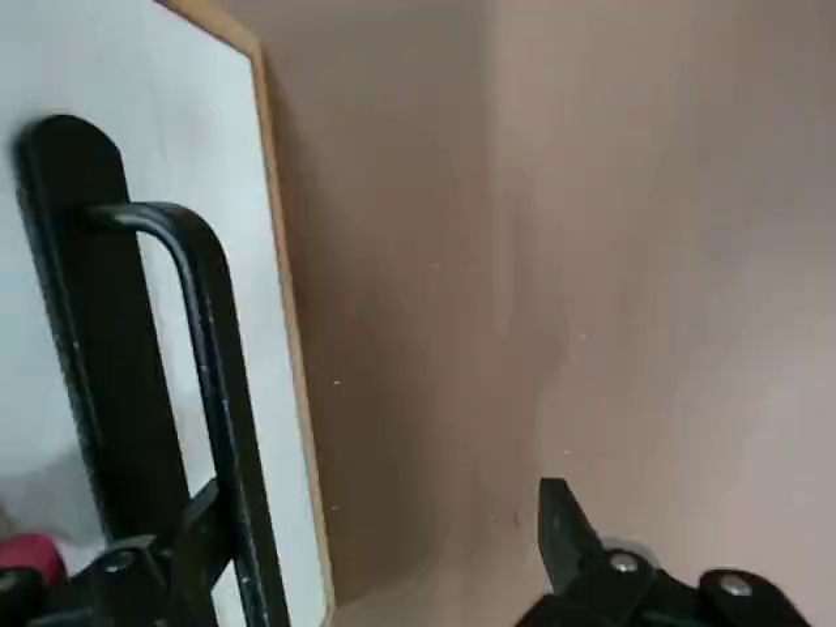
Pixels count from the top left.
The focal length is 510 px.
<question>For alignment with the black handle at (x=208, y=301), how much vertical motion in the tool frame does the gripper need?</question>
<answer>Up by 60 millimeters.</answer>
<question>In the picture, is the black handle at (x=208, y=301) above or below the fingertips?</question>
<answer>Above.</answer>
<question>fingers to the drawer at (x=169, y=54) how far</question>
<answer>Approx. 167 millimeters.</answer>
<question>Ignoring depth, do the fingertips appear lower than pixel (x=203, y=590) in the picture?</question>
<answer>No.</answer>
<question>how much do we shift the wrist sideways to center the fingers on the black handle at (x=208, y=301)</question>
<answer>Left by 40 millimeters.</answer>
